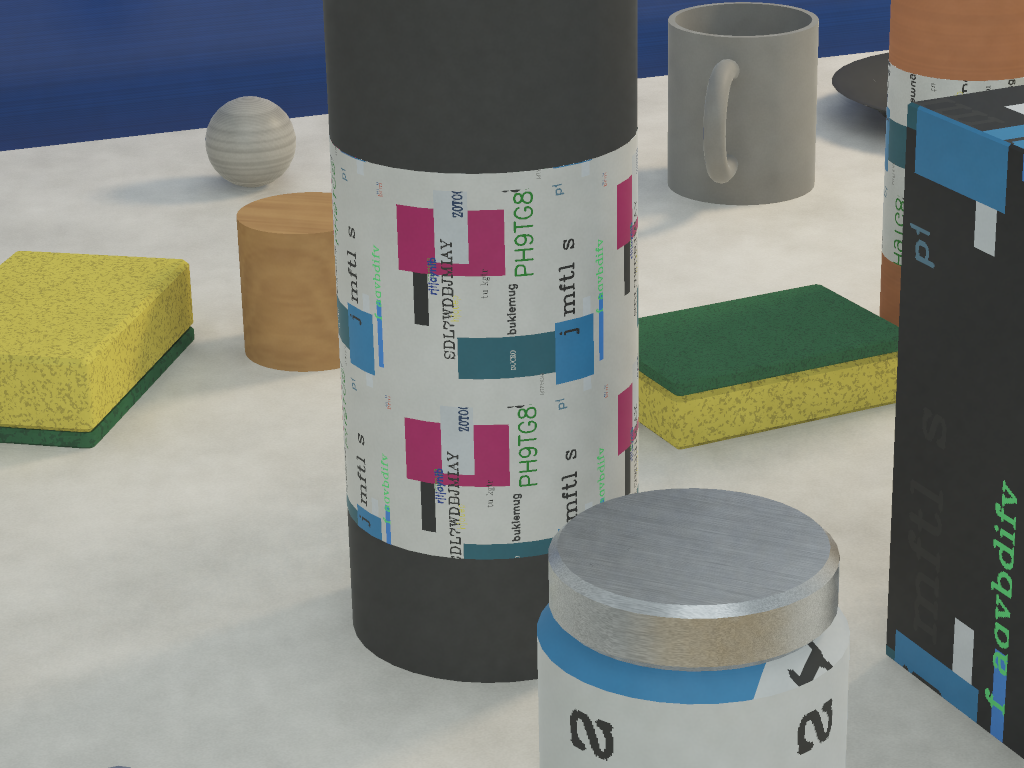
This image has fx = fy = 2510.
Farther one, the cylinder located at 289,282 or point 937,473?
The cylinder located at 289,282 is more distant.
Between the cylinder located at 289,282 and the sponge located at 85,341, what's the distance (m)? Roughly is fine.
About 0.09 meters apart.
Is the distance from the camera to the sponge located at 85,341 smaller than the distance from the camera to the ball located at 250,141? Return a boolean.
True
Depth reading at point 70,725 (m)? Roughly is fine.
Maybe 0.72 meters.
